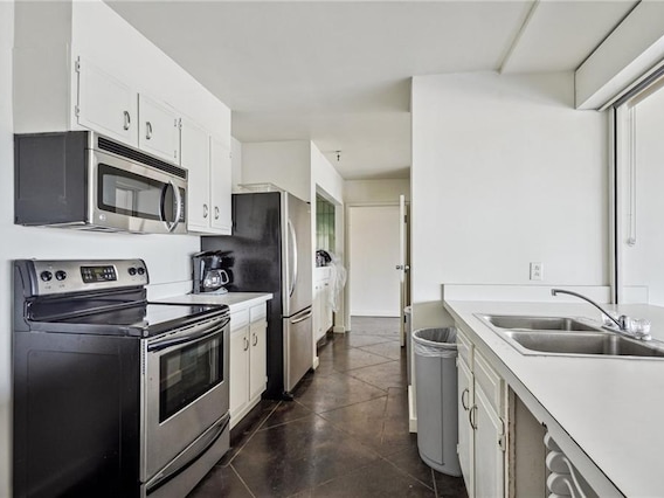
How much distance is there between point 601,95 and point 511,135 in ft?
1.70

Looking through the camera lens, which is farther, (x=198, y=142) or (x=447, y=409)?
(x=198, y=142)

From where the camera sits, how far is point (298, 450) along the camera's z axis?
233 centimetres

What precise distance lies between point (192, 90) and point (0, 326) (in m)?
1.80

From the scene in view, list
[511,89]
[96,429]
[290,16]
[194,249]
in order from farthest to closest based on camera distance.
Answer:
1. [194,249]
2. [511,89]
3. [290,16]
4. [96,429]

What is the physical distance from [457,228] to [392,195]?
12.1 feet

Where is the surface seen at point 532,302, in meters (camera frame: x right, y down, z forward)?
(1.30, 0.35, 2.37)

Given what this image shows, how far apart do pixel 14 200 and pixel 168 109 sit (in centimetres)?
100

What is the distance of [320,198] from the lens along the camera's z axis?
5.44 metres

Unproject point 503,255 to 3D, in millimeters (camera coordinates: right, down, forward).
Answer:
(1152, 44, 2459)

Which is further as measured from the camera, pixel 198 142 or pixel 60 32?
pixel 198 142

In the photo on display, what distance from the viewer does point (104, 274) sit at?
6.57 ft

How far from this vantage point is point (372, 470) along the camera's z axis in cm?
211

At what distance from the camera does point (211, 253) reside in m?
3.09

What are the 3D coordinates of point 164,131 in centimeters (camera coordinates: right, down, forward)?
(-100, -70, 225)

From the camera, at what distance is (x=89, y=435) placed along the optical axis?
1.59 m

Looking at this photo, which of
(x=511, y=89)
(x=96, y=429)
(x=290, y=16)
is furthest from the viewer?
(x=511, y=89)

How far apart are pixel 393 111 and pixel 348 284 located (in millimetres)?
3140

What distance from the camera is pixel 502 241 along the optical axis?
246 cm

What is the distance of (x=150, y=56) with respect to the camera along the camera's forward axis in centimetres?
217

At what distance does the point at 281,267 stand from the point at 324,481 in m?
1.60

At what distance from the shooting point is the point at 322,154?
4627mm

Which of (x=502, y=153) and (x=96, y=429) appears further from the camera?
(x=502, y=153)
